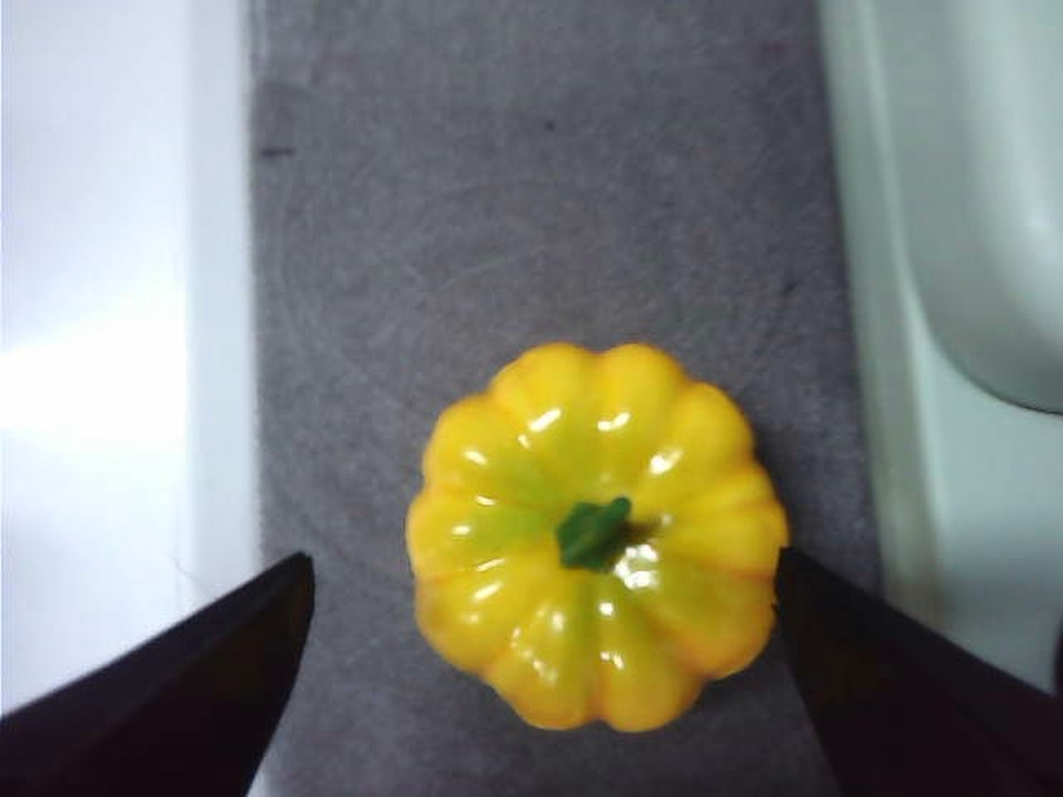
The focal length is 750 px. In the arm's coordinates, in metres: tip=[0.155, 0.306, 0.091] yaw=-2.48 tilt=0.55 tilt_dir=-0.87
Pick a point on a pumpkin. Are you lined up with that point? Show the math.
Pumpkin: pixel (665, 482)
Spot straight below the gripper: (551, 570)
Offset right in the picture ≈ 0.021 m
Offset up in the picture ≈ 0.016 m
Picture right, in the arm's axes = (cos(yaw), sin(yaw)) = (cos(-2.48), sin(-2.48)) = (-0.789, -0.614)
Picture up, in the arm's axes = (-sin(yaw), cos(yaw)) = (0.614, -0.789)
Move = offset right * picture right + offset up * picture up = 0.021 * (-0.789, -0.614) + 0.016 * (0.614, -0.789) = (-0.007, -0.026) m
New position = tip + move = (0.155, 0.306) + (-0.007, -0.026) = (0.148, 0.280) m
Distance to move = sqrt((-0.007)^2 + (-0.026)^2) = 0.027 m
Lined up (within 0.02 m)? 0.027 >= 0.02, so no
